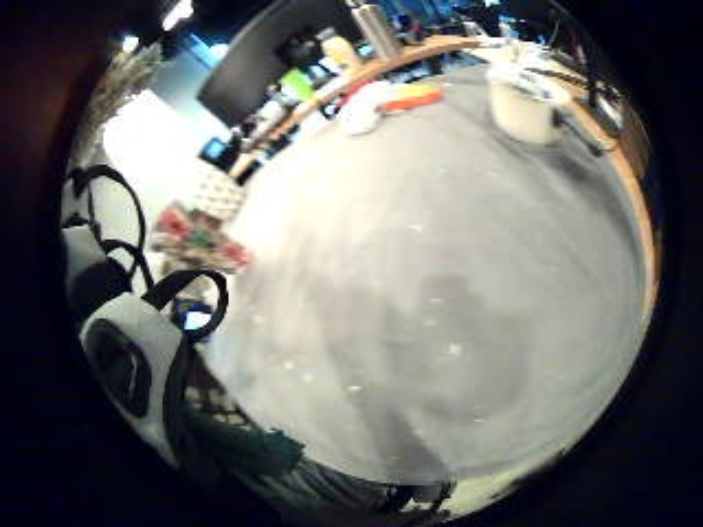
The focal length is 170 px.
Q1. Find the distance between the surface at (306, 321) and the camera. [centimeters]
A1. The surface at (306, 321) sits 22.5 cm from the camera.

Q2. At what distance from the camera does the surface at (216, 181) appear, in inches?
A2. Along the camera's viewing axis, the surface at (216, 181) is 20.6 in out.

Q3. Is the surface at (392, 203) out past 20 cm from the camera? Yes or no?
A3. yes

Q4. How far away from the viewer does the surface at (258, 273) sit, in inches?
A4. In this image, the depth of the surface at (258, 273) is roughly 13.3 in.

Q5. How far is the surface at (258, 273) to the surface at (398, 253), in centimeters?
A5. Straight-line distance, the surface at (258, 273) to the surface at (398, 253): 30.3 cm.

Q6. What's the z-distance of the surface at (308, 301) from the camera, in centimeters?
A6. Looking through the camera, the surface at (308, 301) is about 23.8 cm away.

